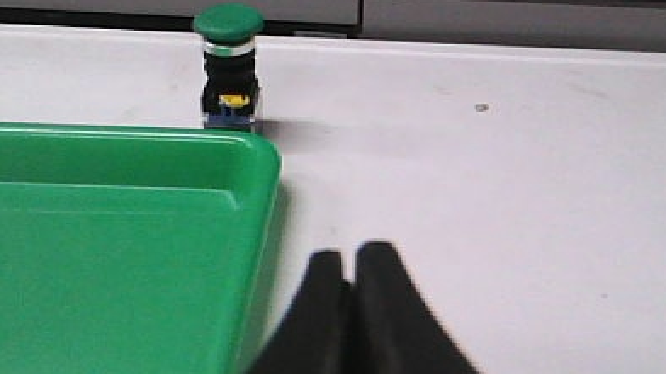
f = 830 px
**The green tray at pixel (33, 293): how far in front of the fingers, along the direction the hand points, in mm? Return JSON.**
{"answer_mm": 218}

**does the green button fall within 100 millimetres of gripper tips
Return JSON.**
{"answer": false}

**Align with the green tray: left or right? Return JSON.**
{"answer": "left"}

